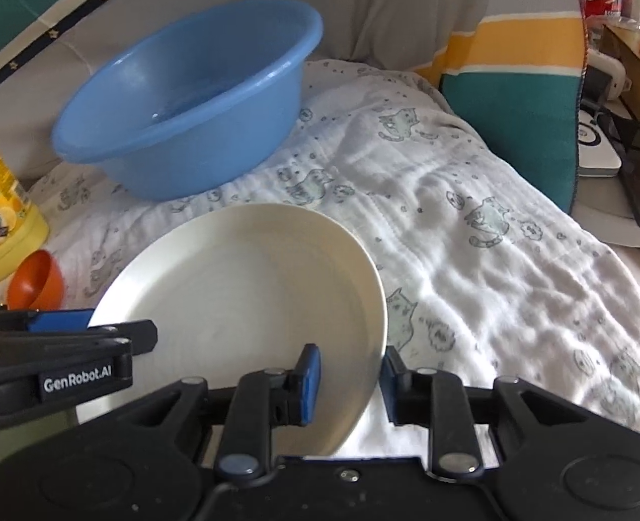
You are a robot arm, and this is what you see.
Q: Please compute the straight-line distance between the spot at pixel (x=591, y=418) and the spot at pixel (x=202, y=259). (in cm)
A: 19.8
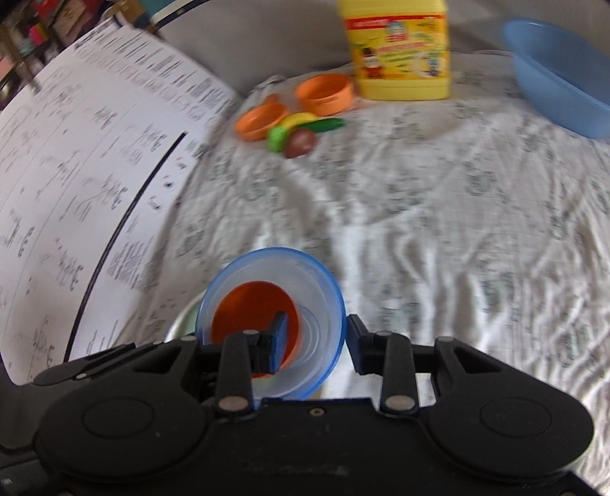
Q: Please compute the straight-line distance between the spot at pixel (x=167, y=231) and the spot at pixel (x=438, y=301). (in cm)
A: 41.4
